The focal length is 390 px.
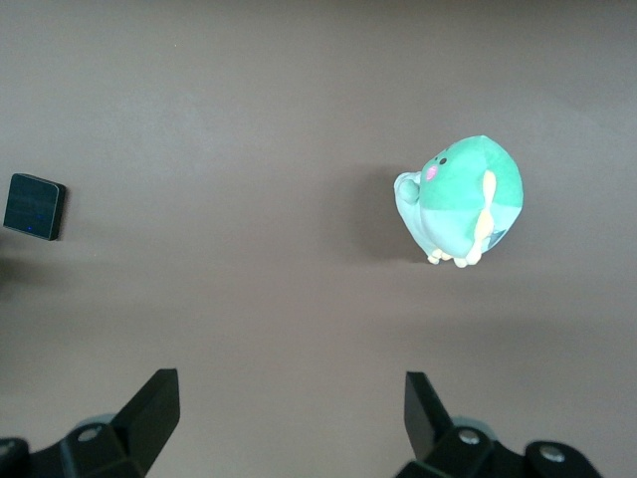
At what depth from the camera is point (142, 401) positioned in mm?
124

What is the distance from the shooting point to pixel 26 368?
23.97 inches

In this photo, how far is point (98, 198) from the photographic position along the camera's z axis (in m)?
0.570

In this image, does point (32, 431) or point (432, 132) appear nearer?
point (432, 132)

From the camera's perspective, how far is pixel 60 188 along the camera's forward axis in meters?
0.564

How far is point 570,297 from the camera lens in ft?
1.852

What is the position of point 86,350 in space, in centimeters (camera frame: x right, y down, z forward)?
(-37.0, 17.2, 60.1)

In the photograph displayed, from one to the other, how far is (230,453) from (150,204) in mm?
413

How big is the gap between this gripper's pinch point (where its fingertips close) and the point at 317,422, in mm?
494

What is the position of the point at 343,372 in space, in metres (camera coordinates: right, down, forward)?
(0.035, 0.203, 0.591)

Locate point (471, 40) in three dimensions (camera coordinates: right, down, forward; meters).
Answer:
(0.207, -0.275, 0.525)

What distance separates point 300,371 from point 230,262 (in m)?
0.199

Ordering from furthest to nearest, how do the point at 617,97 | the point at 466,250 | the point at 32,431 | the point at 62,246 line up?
1. the point at 32,431
2. the point at 62,246
3. the point at 617,97
4. the point at 466,250

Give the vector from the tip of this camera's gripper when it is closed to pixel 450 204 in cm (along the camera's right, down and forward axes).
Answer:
(14.2, -9.6, 22.6)

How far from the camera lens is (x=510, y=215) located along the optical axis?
38.1cm

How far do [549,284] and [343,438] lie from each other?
39.2 centimetres

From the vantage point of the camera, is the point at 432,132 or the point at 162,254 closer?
the point at 432,132

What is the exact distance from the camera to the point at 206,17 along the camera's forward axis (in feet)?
1.750

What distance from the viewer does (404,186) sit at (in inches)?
18.33

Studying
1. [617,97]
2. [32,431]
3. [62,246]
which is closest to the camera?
[617,97]

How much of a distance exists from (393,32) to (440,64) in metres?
0.078

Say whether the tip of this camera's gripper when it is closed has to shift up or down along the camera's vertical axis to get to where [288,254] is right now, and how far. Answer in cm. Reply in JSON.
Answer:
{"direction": "up", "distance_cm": 3.9}

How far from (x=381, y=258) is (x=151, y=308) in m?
0.358

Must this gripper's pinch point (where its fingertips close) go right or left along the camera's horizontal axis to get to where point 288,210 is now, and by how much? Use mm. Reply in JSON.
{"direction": "left", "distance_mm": 37}

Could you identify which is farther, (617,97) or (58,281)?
(58,281)

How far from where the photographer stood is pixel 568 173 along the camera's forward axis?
54.3 centimetres

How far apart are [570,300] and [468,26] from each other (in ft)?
1.375
